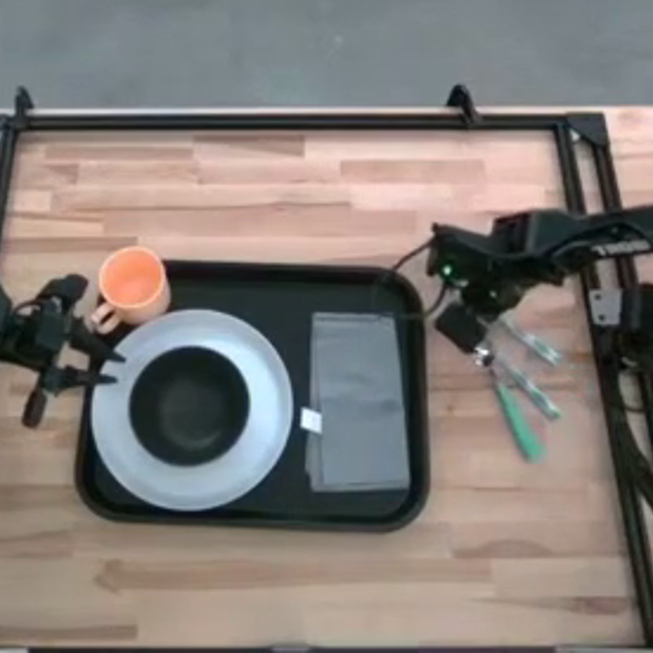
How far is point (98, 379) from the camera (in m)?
0.923
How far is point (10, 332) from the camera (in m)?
0.883
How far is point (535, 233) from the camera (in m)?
0.819
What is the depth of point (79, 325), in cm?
92.1
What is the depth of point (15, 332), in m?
0.885
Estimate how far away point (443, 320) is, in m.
0.971
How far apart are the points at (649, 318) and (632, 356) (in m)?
0.071
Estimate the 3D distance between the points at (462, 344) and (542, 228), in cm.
21.5
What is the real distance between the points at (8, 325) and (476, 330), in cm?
57.9
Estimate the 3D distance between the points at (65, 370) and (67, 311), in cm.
8.3
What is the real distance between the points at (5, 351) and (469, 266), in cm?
55.0
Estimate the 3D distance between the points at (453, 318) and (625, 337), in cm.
20.5
